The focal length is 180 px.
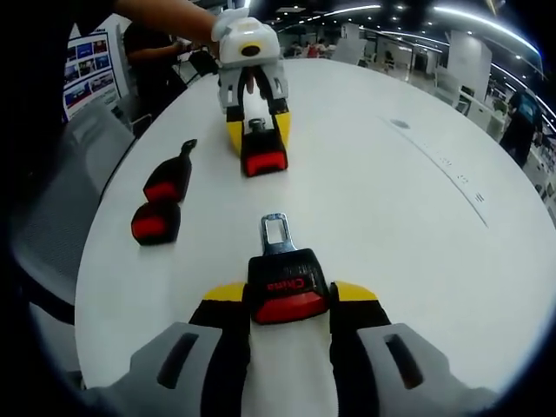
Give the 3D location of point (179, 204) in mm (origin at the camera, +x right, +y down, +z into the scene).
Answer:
(-122, -1, 192)

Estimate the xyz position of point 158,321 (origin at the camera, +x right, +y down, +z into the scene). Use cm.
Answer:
(-10.5, 9.8, 10.4)

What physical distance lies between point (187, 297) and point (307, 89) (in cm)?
55.2

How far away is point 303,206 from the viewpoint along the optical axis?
0.572 feet

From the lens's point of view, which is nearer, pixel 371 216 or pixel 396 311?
pixel 396 311

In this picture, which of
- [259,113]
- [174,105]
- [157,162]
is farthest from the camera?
[174,105]

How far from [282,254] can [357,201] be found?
9.5 cm

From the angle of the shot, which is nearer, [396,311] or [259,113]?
[396,311]

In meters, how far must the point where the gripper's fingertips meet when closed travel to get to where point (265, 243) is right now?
0.041

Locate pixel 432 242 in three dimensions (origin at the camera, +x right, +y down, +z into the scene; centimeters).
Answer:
(14.1, 3.5, 13.0)

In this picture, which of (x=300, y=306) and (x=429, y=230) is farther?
(x=429, y=230)

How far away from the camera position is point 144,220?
0.459ft

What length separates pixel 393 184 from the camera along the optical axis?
0.599 ft

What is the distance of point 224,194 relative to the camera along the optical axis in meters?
0.195

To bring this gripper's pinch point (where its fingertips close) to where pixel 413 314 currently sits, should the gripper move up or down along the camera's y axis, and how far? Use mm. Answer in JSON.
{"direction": "down", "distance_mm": 21}

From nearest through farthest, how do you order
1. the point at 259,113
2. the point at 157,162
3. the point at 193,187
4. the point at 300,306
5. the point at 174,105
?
the point at 300,306 < the point at 193,187 < the point at 157,162 < the point at 259,113 < the point at 174,105

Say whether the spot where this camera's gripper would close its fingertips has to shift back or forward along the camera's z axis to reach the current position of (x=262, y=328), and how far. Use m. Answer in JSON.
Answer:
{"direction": "back", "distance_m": 0.020}

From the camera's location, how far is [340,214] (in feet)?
0.538

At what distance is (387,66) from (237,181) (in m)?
5.316

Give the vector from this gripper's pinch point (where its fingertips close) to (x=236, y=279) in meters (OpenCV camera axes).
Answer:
(-0.040, -0.004, 0.006)

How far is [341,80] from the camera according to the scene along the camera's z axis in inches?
22.01

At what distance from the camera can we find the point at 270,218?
0.164m

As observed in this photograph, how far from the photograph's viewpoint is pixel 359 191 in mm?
180

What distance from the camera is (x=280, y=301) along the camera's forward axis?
0.316ft

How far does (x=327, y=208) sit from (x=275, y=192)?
5.5 centimetres

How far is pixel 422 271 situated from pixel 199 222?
21.4cm
